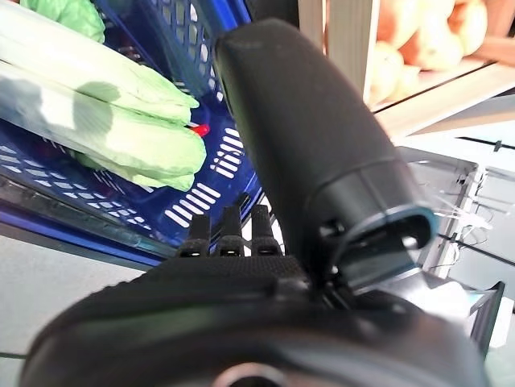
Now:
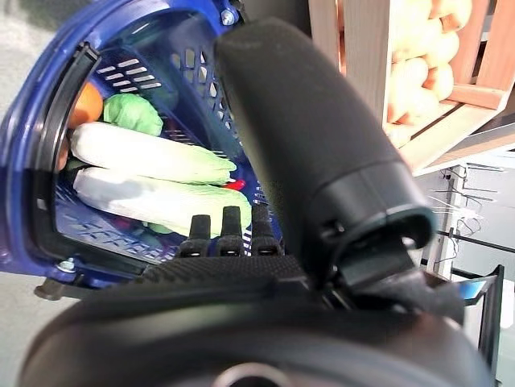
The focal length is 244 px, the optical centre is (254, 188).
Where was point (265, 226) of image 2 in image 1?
on the gripper
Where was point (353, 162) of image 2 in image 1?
on the gripper
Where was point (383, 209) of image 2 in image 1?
on the gripper
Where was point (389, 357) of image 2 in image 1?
on the gripper
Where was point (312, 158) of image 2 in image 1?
on the gripper
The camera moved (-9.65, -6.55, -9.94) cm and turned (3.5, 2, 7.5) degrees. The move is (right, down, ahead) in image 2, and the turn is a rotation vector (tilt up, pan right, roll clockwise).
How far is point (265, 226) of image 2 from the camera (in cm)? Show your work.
In image 1: it moves with the camera, so can't triangulate
Depth ≈ 11.7 cm
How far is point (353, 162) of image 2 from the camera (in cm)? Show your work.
In image 1: it moves with the camera, so can't triangulate
Depth ≈ 5.3 cm
